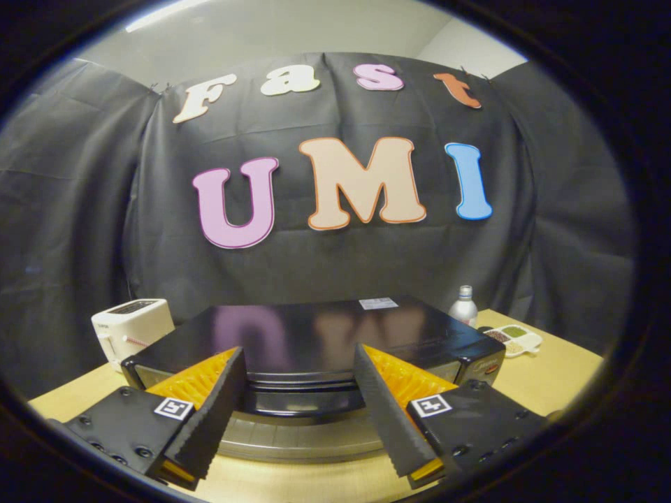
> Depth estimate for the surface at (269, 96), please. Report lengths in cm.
62.4
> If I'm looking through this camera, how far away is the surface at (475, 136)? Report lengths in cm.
64.0
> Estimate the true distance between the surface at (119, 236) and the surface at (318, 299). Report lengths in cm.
77.7
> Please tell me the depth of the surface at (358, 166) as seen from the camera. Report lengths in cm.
62.2
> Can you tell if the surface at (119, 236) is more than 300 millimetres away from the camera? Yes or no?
yes
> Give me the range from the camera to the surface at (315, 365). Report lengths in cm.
15.2
